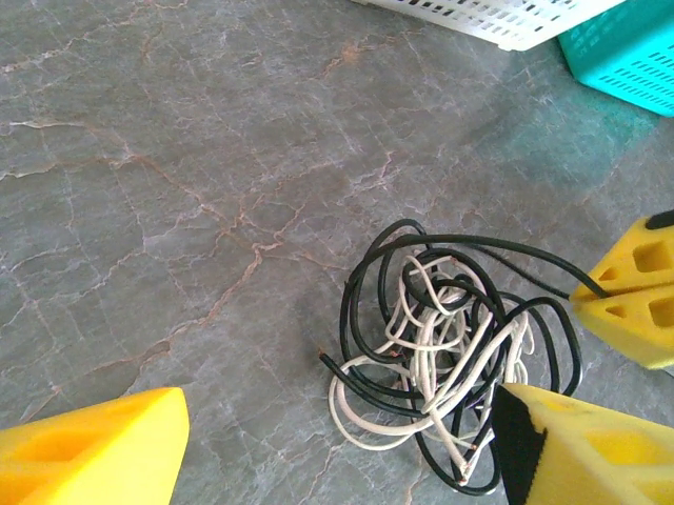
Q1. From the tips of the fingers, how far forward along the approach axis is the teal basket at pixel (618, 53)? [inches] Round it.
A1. 13 in

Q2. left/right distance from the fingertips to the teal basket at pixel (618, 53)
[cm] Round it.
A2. right: 24 cm

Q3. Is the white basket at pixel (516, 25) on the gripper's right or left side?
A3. right

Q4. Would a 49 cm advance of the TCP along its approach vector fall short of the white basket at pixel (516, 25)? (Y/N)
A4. N

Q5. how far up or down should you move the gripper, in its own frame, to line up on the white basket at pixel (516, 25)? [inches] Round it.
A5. up: 4 in

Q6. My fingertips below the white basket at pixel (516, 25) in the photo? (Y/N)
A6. Y

